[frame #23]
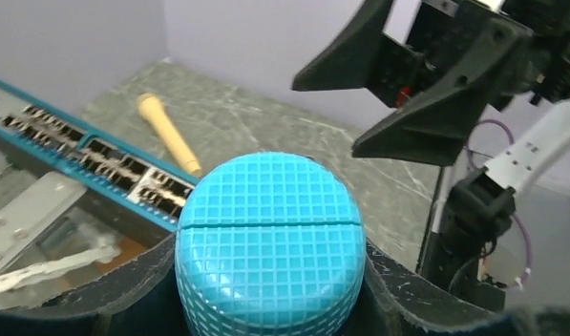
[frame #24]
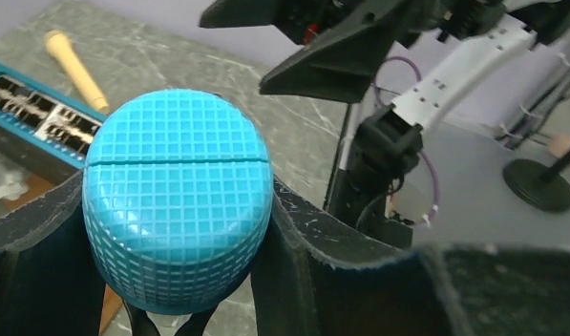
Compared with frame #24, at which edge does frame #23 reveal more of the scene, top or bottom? Top.
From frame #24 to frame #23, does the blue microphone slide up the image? No.
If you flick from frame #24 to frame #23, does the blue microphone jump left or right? Right.
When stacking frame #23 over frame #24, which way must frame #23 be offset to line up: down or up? Up.
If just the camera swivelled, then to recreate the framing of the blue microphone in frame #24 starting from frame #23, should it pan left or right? Right.
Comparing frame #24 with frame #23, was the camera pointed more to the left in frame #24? No.
